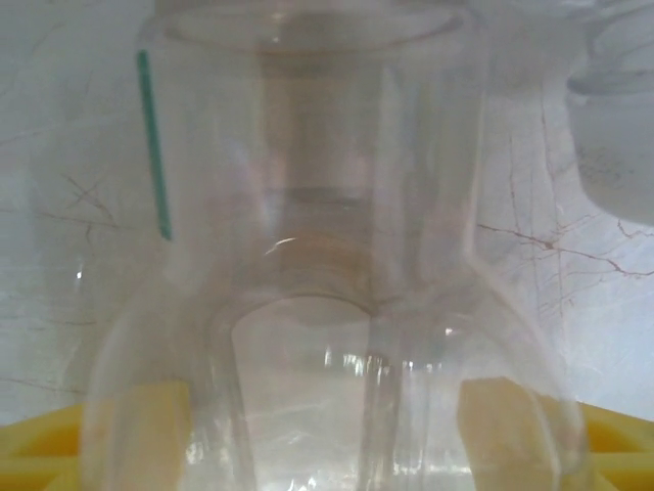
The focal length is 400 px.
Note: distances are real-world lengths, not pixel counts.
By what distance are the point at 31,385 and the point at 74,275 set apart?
0.091 feet

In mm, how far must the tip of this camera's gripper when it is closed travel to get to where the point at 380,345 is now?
18

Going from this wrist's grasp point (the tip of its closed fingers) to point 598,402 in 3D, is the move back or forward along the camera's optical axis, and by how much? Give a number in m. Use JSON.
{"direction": "forward", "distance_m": 0.023}

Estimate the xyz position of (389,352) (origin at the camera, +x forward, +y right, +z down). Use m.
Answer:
(0.096, 0.016, 0.025)

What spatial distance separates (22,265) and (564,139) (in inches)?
4.54

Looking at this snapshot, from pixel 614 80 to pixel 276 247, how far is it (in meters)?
0.081

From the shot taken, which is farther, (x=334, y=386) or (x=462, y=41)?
(x=334, y=386)

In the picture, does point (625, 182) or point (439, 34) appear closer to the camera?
point (439, 34)

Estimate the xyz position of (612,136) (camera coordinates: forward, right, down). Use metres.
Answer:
(0.090, 0.066, -0.025)

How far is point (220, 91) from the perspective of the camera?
72mm

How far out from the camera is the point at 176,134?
2.86 inches

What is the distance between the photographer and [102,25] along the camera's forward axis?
64 millimetres

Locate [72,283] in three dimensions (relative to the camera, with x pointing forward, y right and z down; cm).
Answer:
(7.9, -5.0, 0.7)

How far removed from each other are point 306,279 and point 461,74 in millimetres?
52

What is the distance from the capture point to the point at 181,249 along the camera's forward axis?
82mm

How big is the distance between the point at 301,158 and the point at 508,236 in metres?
0.052

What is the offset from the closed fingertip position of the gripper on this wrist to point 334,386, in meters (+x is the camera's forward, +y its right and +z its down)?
(0.006, 0.003, -0.001)

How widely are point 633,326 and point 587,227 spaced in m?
0.037

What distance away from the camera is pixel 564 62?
0.270 feet

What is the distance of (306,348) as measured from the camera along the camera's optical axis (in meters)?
0.095

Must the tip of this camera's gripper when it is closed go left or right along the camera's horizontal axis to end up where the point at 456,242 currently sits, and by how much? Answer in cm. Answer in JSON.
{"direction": "right", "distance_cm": 2.9}

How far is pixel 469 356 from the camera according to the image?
99 mm

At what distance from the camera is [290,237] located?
8.3cm

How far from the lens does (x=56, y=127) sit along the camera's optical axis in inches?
2.77
